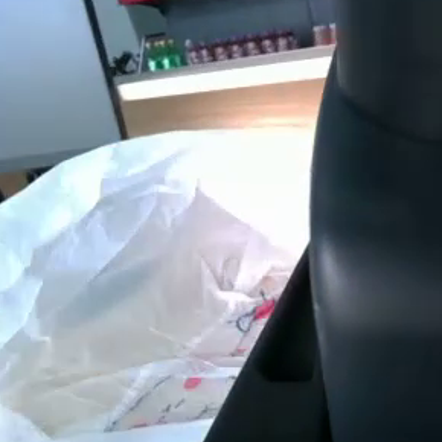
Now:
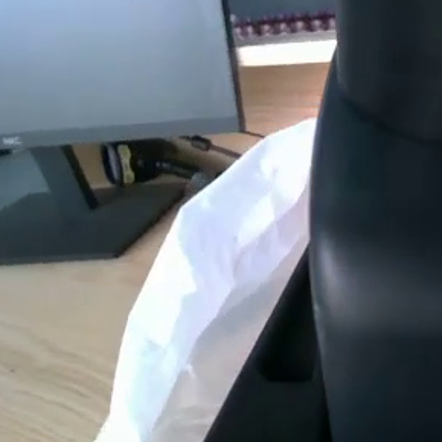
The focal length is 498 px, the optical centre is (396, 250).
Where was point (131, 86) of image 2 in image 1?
[28, 121]
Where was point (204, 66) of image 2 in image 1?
[86, 101]
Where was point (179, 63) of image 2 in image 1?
[65, 100]
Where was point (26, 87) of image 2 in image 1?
out of view
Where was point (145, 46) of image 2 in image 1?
[37, 88]
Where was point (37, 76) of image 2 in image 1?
out of view
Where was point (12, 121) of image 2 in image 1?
out of view
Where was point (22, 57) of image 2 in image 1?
out of view
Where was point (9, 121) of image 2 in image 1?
out of view
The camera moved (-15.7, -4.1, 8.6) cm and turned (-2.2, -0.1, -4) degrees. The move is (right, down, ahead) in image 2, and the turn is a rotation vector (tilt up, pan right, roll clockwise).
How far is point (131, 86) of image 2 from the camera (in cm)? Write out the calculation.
In image 1: (28, 121)
Lens distortion: too large to triangulate
Estimated depth ~ 47.7 cm
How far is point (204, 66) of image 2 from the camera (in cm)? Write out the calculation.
In image 1: (86, 101)
Lens distortion: too large to triangulate
Estimated depth ~ 46.2 cm
